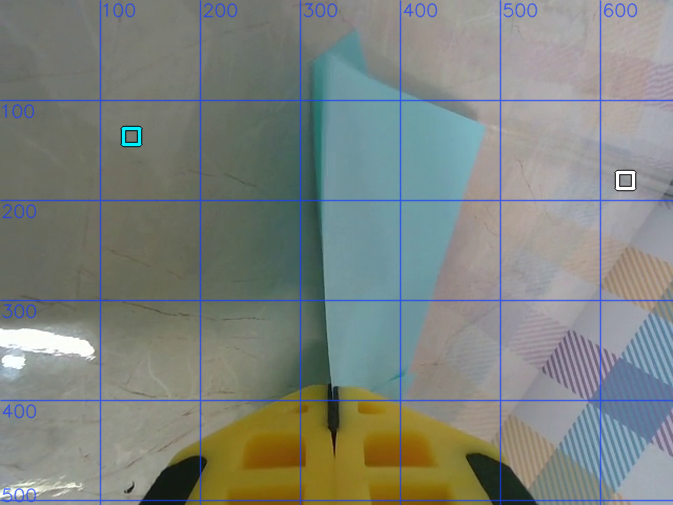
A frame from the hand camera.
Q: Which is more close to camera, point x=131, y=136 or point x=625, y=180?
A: point x=131, y=136
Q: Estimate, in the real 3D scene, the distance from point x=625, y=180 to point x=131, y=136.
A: 44.8 cm
